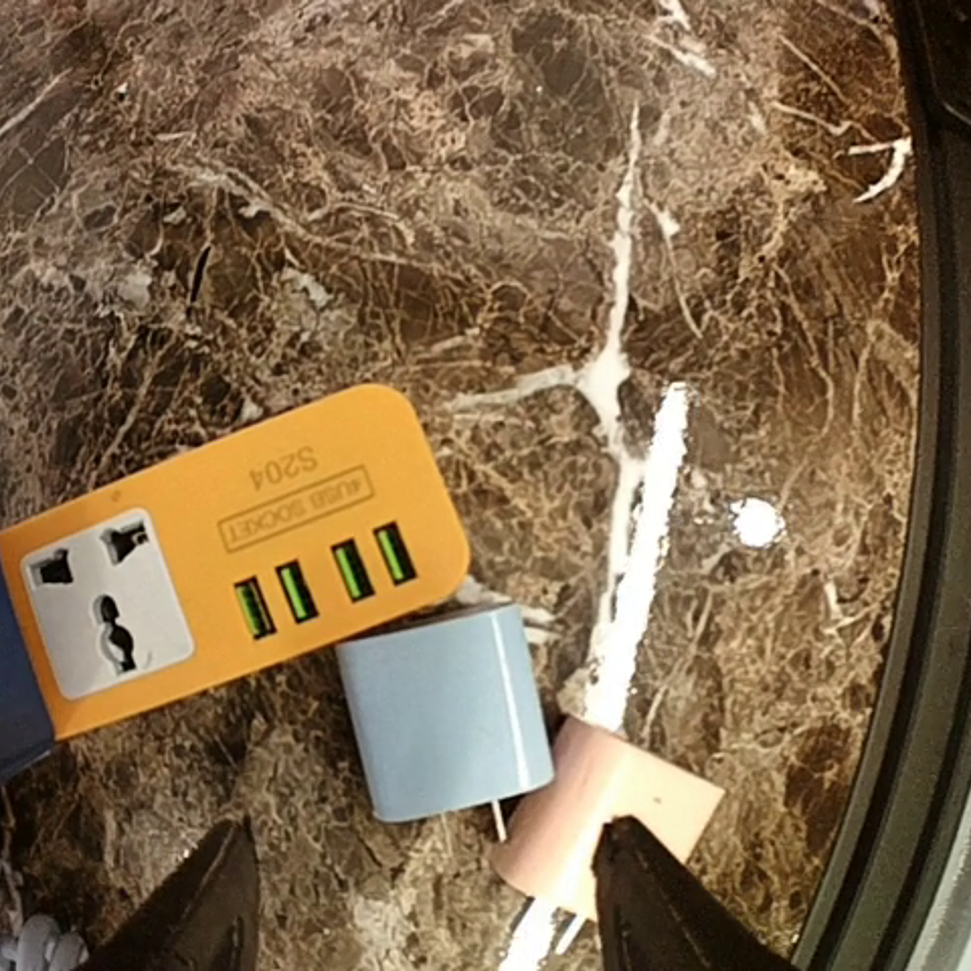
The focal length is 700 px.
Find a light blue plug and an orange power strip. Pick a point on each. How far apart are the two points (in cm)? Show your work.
Light blue plug: at (442, 692), depth: about 14.2 cm
Orange power strip: at (302, 531), depth: about 14.2 cm
Difference in the image plane: about 4.5 cm
Depth difference = 14.2 - 14.2 = 0.0 cm
Total distance = sqrt(difference in the image plane^2 + depth difference^2) = sqrt(4.5^2 + 0.0^2) = 4.5 cm
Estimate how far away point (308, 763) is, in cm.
16.4
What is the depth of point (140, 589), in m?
0.138
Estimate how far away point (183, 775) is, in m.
0.162
